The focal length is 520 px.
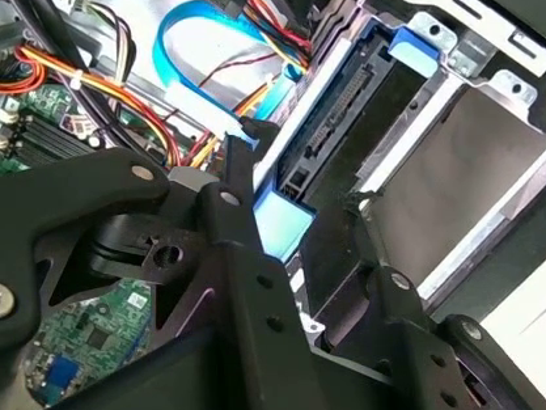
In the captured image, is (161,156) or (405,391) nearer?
(405,391)

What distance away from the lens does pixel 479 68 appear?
0.184 meters

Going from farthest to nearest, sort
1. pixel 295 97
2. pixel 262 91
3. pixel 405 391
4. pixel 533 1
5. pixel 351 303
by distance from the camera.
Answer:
pixel 262 91
pixel 295 97
pixel 533 1
pixel 351 303
pixel 405 391

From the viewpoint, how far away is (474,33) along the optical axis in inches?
7.00

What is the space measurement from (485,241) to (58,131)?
0.267 m

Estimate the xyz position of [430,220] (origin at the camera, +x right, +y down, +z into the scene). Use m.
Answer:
(0.083, 0.009, 0.281)

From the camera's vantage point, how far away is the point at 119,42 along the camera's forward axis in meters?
0.275

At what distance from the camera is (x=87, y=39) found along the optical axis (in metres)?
0.324

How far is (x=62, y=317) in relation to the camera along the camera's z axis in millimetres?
408

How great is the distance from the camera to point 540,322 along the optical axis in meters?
0.419

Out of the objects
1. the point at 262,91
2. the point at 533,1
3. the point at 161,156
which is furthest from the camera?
the point at 161,156

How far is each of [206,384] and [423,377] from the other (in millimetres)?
40

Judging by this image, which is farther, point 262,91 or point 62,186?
point 262,91

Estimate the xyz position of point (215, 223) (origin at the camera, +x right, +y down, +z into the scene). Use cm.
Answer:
(-1.2, 0.4, 10.3)

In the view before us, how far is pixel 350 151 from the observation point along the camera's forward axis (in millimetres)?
200

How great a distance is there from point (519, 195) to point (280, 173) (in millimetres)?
88

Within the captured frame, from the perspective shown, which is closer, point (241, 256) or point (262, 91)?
point (241, 256)

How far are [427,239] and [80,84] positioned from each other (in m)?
0.189

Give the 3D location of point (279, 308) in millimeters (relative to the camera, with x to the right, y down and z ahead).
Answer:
(1, 17, 84)

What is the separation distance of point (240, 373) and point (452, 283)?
0.498ft

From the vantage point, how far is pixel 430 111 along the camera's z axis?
0.627 feet

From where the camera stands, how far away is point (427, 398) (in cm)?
8.5

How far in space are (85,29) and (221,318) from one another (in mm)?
291
